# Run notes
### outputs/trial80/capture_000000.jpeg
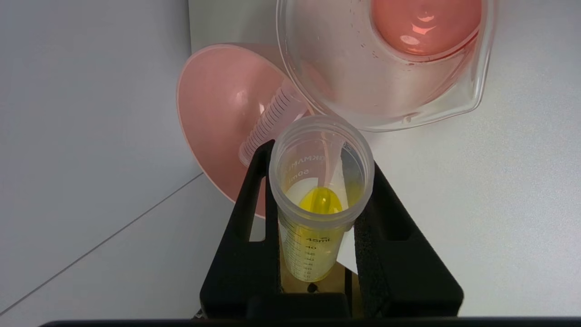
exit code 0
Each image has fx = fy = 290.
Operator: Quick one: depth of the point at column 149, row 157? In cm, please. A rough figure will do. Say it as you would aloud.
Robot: thirty-four centimetres
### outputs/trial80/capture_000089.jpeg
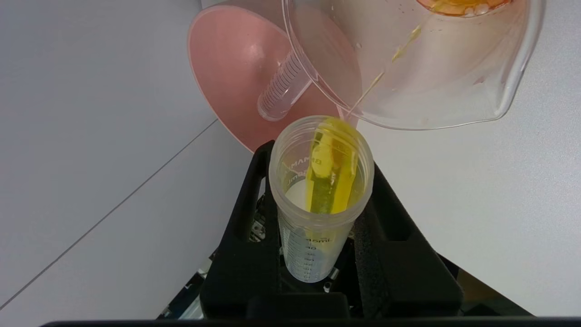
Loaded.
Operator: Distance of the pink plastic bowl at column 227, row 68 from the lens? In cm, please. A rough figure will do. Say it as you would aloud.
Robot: twenty-seven centimetres
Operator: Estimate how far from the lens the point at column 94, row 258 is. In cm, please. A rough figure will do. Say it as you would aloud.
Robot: thirty-seven centimetres
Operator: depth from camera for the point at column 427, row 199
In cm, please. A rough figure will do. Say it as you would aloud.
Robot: thirty-one centimetres
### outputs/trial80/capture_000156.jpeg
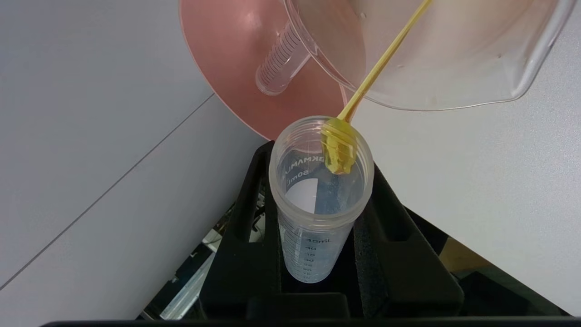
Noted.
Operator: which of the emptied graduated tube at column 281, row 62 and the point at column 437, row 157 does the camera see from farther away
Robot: the point at column 437, row 157
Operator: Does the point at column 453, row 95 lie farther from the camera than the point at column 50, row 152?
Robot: no
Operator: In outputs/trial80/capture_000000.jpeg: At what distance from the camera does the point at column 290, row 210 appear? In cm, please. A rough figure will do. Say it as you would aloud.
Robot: nine centimetres
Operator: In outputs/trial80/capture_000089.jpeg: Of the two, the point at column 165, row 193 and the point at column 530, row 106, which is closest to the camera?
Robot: the point at column 530, row 106
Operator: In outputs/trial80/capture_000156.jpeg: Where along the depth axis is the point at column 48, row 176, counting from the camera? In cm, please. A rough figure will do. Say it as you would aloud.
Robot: twenty-eight centimetres
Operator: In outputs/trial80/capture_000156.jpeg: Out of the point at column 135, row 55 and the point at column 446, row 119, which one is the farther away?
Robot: the point at column 135, row 55
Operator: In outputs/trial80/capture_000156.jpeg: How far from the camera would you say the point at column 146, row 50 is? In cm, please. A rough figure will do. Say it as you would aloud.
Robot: twenty-nine centimetres
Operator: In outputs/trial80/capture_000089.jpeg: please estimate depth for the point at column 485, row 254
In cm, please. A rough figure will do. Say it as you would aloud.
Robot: thirty-one centimetres
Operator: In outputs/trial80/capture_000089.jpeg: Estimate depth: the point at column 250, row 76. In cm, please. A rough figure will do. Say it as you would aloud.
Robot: twenty-eight centimetres
